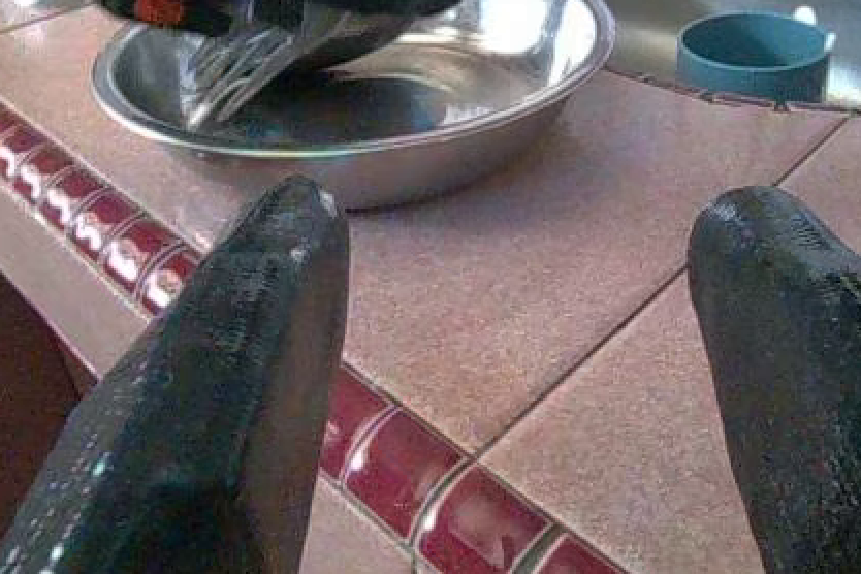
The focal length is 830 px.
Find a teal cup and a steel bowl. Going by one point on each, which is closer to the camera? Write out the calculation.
Teal cup: pixel (754, 52), depth ≈ 47.9 cm
Steel bowl: pixel (395, 104), depth ≈ 27.1 cm
Comparison: 27.1 < 47.9
Closer to the camera: steel bowl
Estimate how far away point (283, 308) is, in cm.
7.1
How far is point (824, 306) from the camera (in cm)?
7.2
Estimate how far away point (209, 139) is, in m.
0.21
